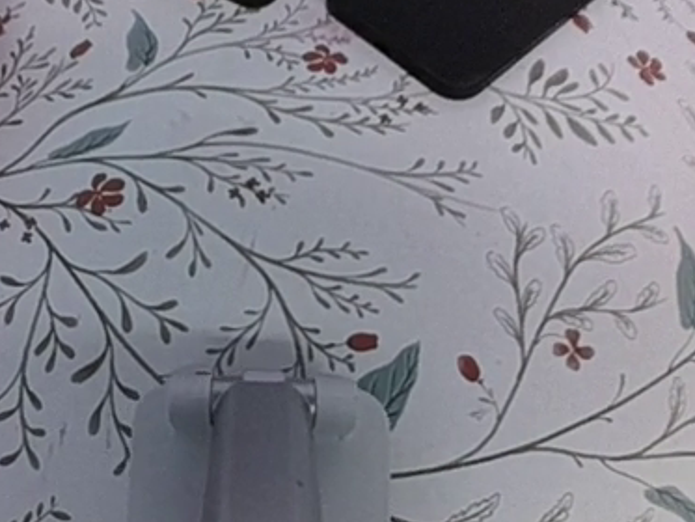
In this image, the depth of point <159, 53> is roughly 22 cm.
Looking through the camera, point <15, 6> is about 23 cm away.
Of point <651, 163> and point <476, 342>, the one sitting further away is point <651, 163>.
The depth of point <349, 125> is 21 cm.
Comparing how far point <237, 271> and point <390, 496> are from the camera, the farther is point <237, 271>.
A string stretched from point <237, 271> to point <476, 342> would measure 7 cm.
